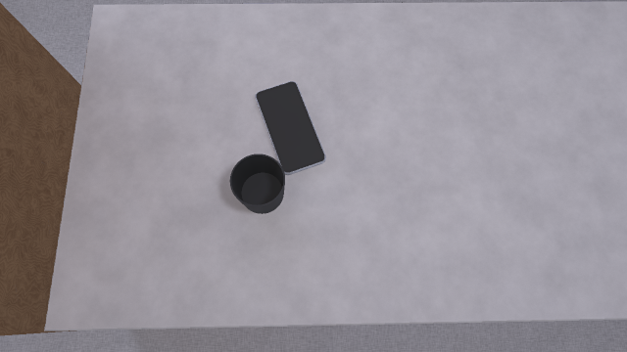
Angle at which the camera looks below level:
73°
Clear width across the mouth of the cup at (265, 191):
72 millimeters
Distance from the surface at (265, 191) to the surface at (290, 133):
101 millimeters
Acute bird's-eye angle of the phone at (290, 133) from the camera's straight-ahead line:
23°
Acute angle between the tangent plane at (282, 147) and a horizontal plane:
0°
